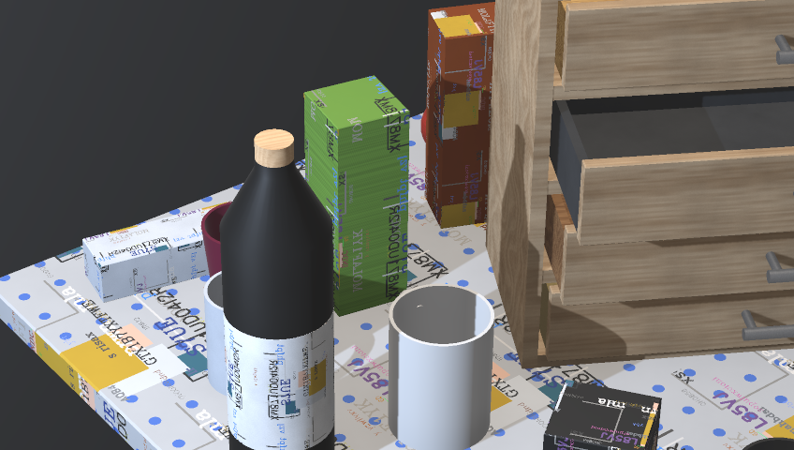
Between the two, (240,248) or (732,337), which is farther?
(732,337)

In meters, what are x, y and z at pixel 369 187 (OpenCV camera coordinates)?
(-0.024, -0.033, 1.894)

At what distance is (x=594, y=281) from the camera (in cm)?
178.4

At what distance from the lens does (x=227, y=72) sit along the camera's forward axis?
2192 millimetres

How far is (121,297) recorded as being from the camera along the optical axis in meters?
1.977

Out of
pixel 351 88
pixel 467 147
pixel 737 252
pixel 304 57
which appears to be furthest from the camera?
pixel 304 57

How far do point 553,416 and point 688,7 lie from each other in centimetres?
37.9

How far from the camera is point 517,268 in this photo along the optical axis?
1.885 meters

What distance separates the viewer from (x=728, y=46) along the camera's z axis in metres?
1.724

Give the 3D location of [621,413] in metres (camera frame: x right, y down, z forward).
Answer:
(0.159, 0.134, 1.516)

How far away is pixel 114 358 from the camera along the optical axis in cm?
190.2

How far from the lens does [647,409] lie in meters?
1.521

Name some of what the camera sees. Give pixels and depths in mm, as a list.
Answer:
- bottle (278, 307): 1653 mm

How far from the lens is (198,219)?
2012 mm

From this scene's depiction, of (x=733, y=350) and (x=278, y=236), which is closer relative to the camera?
(x=278, y=236)

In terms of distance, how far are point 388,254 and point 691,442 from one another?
329mm

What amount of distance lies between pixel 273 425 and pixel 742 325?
443mm

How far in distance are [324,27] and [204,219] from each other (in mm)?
421
